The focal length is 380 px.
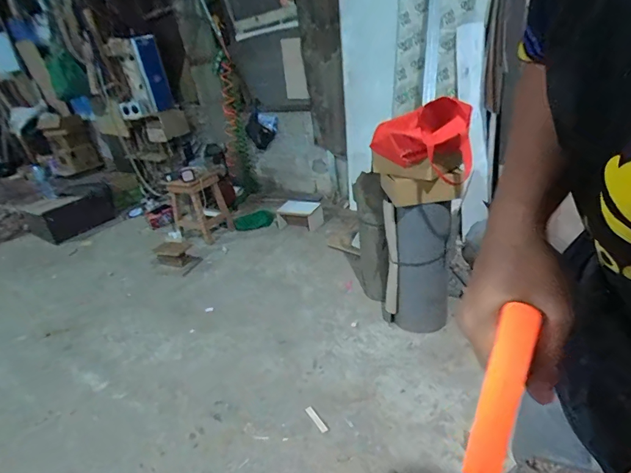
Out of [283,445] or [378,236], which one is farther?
[378,236]

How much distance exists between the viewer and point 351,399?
1402 millimetres

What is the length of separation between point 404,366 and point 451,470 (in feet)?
1.349

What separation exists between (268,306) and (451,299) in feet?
2.969

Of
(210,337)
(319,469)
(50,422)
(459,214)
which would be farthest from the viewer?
(459,214)

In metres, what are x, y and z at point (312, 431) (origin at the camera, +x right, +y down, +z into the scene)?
(-0.012, 0.671, 1.314)

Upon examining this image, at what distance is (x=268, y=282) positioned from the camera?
216.5 centimetres

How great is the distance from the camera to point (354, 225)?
2713 mm

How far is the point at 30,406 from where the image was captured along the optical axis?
1.534 metres

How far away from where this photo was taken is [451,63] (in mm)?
2079

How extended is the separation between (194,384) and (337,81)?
7.210 feet

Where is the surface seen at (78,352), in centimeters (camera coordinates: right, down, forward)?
(-113.0, 55.4, 181.9)

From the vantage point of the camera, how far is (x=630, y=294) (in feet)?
1.054

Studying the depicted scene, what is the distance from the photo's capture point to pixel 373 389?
1431 mm

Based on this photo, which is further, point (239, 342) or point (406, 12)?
point (406, 12)

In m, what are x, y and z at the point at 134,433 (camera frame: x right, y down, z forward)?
(-0.654, 0.714, 1.380)

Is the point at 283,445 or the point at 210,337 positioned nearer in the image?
the point at 283,445

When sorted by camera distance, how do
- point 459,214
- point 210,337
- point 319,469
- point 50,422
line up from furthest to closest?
point 459,214, point 210,337, point 50,422, point 319,469

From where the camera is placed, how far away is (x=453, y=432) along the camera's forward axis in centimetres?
125.2

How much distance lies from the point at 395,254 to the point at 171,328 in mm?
1150

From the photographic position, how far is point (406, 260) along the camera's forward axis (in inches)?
60.02

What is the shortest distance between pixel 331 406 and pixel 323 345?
32.7cm

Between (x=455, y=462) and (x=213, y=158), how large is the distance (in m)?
2.358
